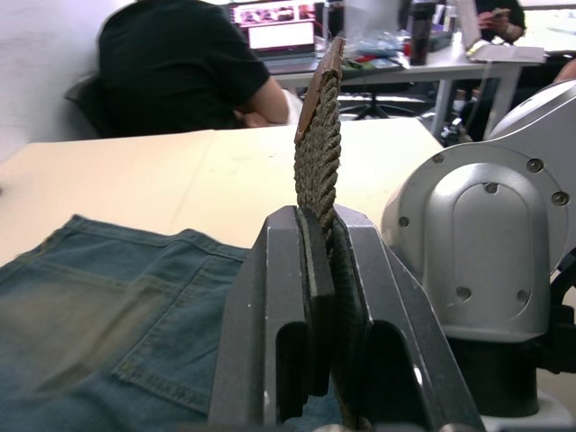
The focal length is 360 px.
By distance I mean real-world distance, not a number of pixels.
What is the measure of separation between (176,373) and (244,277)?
0.246 metres

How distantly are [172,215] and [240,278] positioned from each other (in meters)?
0.446

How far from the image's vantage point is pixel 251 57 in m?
0.879

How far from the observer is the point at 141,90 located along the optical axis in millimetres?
840

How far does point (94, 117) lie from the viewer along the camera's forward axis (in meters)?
0.859

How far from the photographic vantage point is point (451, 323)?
0.493ft

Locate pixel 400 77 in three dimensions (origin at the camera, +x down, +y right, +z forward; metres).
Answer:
(-0.413, 0.339, 1.063)

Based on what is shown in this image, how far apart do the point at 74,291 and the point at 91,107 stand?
0.657 m

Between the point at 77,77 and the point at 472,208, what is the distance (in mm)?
1048

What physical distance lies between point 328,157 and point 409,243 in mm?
90

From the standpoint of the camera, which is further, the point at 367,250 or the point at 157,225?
the point at 157,225

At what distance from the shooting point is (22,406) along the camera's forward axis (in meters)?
0.252

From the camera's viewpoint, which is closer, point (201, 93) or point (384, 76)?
point (201, 93)

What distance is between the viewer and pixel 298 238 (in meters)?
0.072

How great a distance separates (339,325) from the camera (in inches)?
2.61

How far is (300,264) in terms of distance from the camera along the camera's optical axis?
6.6cm

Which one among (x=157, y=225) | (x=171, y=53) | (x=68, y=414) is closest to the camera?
(x=68, y=414)

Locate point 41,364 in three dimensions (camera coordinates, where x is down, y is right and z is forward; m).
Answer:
(0.122, -0.201, 0.285)

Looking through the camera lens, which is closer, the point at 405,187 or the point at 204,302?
the point at 405,187

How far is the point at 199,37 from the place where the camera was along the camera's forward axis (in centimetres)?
83.8

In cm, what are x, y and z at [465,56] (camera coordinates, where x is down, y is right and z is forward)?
(-51.4, 57.9, 113.6)

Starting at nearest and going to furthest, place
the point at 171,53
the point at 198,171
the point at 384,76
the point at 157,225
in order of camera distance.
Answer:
the point at 157,225 < the point at 198,171 < the point at 171,53 < the point at 384,76

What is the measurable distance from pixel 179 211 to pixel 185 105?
45.8 cm
